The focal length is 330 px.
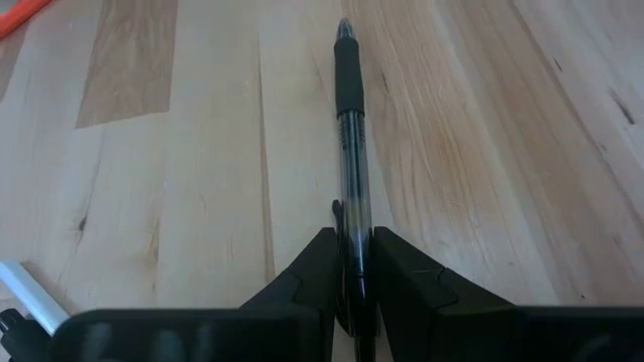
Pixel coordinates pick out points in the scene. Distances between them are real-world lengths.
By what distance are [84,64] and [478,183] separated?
0.19m

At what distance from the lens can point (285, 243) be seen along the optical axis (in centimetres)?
11.3

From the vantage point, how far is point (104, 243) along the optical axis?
0.395ft

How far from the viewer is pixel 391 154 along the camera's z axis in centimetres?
12.2

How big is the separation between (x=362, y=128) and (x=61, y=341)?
4.12 inches

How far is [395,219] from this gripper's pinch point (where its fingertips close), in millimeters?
16

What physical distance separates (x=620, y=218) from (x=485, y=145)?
4.7 cm

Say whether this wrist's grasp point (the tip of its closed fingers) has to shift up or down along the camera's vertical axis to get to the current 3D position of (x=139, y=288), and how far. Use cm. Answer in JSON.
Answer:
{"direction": "down", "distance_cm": 1.8}

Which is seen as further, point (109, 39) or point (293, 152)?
point (109, 39)

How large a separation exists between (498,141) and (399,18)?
0.07 m

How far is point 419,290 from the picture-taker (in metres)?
0.07

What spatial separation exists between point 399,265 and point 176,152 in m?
0.10

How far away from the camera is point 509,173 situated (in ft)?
0.37

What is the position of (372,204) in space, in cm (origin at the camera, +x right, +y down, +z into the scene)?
(1.8, 0.8, 11.5)

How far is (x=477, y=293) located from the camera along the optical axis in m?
0.06

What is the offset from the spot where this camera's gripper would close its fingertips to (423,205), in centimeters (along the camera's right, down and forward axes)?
(2.4, -1.1, 0.4)

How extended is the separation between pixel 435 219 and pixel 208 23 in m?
0.14

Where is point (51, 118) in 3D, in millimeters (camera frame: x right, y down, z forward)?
(-123, -29, 148)

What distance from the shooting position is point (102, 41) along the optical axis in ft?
0.54

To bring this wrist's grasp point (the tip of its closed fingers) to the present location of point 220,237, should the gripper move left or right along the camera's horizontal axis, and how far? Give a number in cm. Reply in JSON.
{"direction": "left", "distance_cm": 4.7}

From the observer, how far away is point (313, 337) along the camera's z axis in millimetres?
45

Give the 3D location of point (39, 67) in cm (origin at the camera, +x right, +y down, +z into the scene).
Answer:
(-14.1, -5.7, 16.1)

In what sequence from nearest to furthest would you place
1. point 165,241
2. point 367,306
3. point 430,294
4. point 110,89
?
point 430,294
point 367,306
point 165,241
point 110,89

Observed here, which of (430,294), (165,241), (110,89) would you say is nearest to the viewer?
(430,294)

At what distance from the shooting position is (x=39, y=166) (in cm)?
13.8

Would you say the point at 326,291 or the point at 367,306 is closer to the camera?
the point at 326,291

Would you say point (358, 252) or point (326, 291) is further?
point (358, 252)
